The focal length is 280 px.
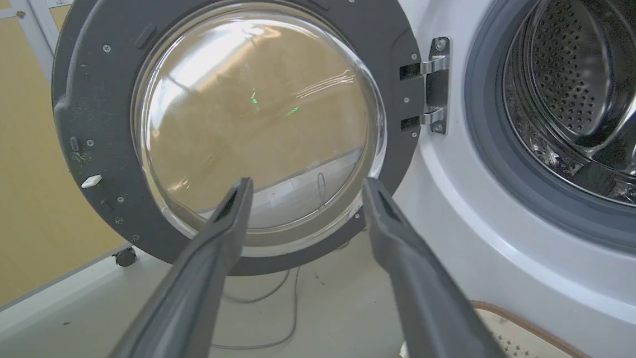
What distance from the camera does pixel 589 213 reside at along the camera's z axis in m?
0.34

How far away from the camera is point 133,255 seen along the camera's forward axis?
90.7cm

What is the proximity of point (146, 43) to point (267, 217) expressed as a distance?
24.1cm

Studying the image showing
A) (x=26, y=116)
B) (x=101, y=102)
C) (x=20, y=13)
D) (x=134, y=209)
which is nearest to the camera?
(x=101, y=102)

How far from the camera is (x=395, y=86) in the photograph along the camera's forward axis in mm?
372

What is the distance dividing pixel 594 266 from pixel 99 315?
1060 mm

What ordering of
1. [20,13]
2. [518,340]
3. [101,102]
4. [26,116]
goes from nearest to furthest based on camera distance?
1. [101,102]
2. [518,340]
3. [20,13]
4. [26,116]

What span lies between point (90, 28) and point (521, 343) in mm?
688

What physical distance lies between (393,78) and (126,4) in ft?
1.03

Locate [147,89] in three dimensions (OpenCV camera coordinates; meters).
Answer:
(-0.187, -0.098, 0.284)

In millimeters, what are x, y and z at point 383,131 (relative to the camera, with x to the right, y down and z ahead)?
(86, -63, 370)

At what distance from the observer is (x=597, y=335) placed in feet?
1.14

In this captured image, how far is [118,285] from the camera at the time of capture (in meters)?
0.82

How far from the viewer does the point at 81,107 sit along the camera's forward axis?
0.27 meters

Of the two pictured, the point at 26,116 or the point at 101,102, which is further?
the point at 26,116

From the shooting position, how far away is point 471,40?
353mm

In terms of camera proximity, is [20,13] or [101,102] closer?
[101,102]

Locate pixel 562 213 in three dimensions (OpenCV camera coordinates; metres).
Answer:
(0.306, 0.043, 0.350)

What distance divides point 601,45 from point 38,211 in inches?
54.48

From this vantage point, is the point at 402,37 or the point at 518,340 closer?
the point at 402,37

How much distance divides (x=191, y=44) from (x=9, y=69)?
635 mm

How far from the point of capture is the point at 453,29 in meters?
0.36

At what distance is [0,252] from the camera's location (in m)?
0.67
